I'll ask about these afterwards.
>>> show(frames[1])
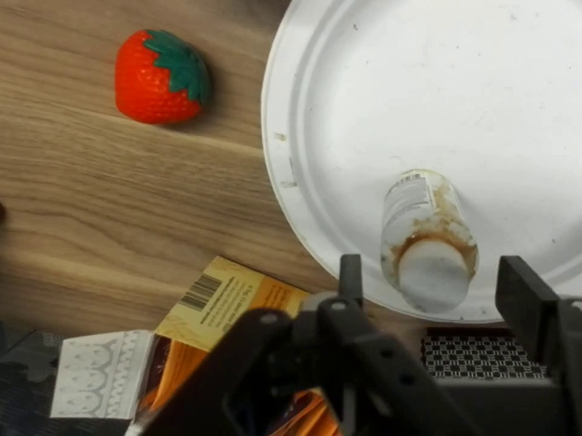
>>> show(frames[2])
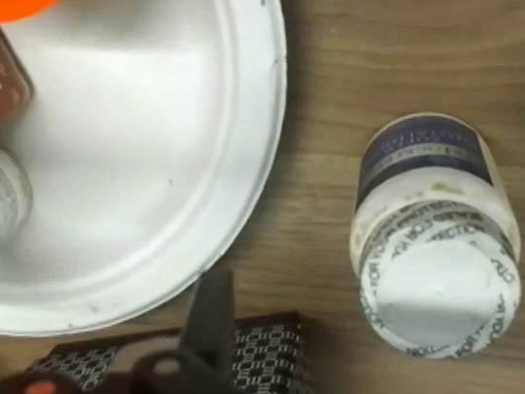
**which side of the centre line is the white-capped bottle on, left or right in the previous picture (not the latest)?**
right

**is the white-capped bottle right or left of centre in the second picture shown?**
right

